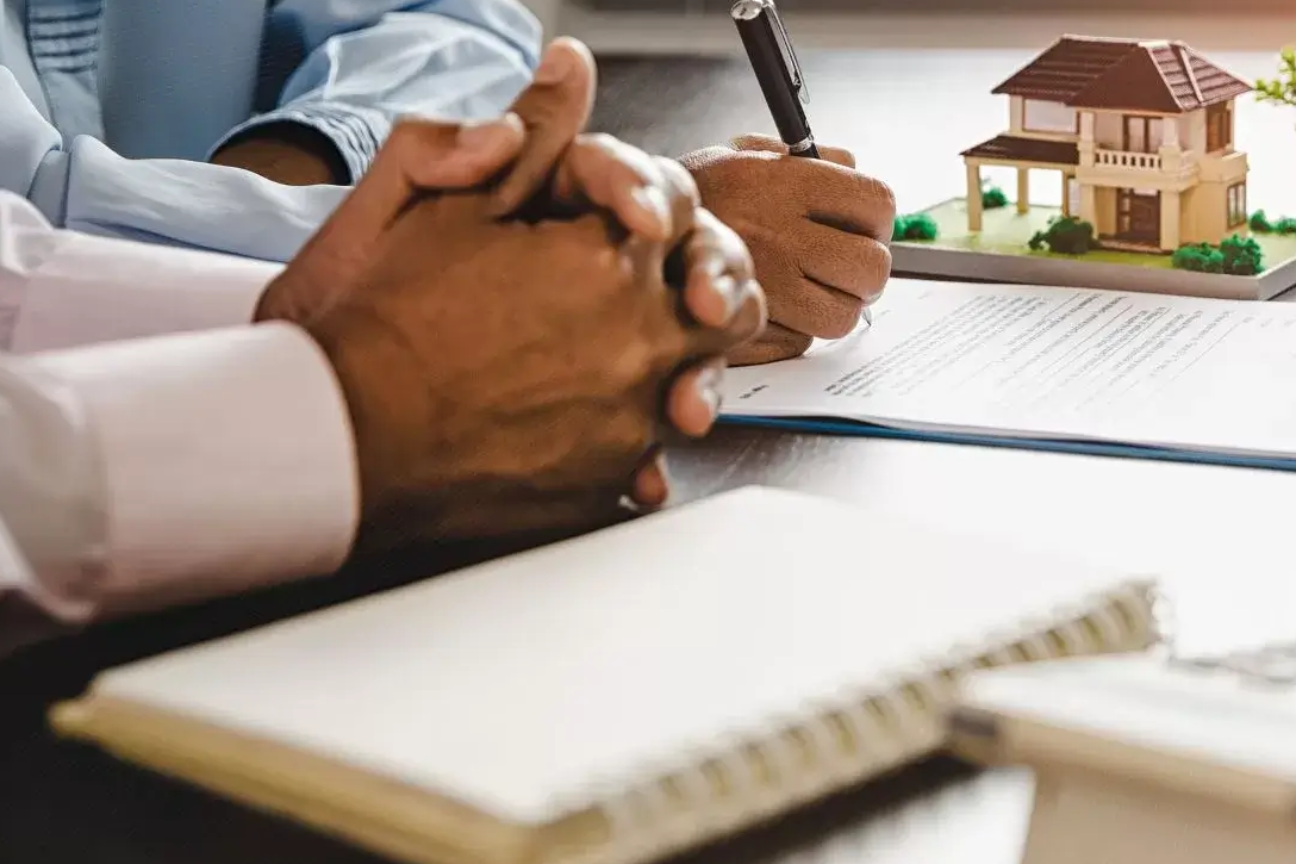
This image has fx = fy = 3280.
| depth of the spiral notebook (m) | 0.700 |
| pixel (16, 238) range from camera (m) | 0.912 |
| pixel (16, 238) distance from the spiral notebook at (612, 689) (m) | 0.305 |
